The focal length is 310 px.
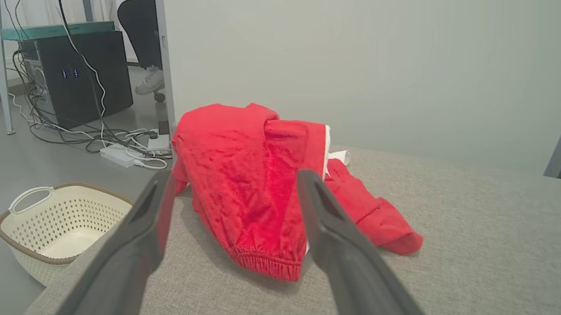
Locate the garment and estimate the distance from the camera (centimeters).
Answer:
[248, 180], 27.3 centimeters

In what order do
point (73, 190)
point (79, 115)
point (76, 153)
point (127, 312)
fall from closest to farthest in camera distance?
1. point (127, 312)
2. point (73, 190)
3. point (76, 153)
4. point (79, 115)

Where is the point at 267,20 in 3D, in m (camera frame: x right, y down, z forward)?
(-0.032, -0.337, 0.751)

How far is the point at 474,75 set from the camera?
692 millimetres

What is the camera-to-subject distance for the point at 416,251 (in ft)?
0.99

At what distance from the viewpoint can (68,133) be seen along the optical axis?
1581 millimetres

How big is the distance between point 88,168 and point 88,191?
1.779ft

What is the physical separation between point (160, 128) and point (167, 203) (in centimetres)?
163.3

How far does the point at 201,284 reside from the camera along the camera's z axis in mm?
265

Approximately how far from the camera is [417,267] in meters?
0.29

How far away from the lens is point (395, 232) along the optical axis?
292mm

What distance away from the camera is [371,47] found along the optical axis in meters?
0.72

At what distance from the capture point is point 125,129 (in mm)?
1612

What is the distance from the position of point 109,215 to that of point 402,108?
81.1 cm

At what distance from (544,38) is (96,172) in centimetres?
148.6

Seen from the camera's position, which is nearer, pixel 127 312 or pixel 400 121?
pixel 127 312

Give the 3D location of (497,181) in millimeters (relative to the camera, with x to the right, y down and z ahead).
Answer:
(280, 31, 437)

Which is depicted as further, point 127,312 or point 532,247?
point 532,247
